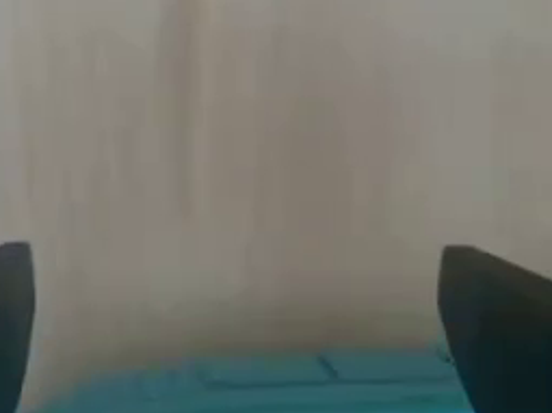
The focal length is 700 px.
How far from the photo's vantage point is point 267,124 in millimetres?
286

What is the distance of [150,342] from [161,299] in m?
0.021

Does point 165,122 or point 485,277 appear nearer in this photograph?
point 485,277

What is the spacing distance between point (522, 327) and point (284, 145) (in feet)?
0.671

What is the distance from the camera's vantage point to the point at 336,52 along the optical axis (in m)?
0.286

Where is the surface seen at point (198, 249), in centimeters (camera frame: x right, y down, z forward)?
(-3.4, 1.8, 29.7)

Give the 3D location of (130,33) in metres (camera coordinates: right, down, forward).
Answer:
(-0.058, -0.069, 0.273)

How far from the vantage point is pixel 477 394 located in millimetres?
101

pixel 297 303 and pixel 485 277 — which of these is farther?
pixel 297 303

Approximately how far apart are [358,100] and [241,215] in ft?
0.217

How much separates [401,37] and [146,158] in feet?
0.370

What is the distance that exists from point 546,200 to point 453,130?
0.174ft

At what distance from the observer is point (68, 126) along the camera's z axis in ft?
0.910

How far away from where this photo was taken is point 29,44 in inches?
10.49

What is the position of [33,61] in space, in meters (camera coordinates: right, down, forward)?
(-0.097, -0.058, 0.269)

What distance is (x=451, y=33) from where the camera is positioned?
0.292 metres

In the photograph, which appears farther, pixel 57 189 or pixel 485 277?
pixel 57 189

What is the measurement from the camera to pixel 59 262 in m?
0.292

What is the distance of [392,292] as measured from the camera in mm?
320

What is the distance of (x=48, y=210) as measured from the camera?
0.286 metres

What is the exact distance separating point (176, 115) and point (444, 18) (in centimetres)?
11.3
